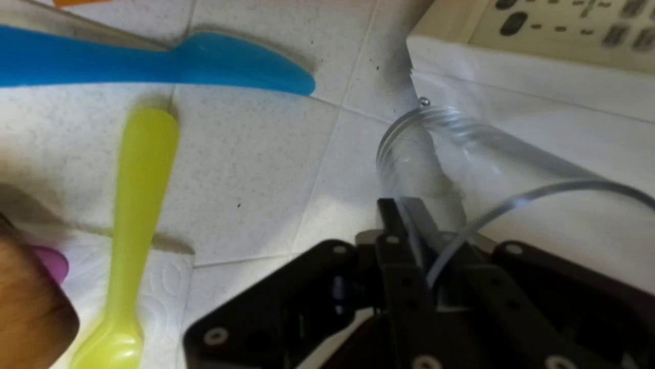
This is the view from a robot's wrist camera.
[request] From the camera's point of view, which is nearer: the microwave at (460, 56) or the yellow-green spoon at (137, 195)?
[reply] yellow-green spoon
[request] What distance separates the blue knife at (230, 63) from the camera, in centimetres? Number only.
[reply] 16.9
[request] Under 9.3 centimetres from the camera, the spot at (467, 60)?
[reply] No
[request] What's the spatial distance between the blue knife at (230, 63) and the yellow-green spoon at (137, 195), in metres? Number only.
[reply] 0.070
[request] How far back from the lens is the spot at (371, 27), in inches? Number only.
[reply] 9.2
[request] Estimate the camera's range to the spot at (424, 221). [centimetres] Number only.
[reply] 14.5
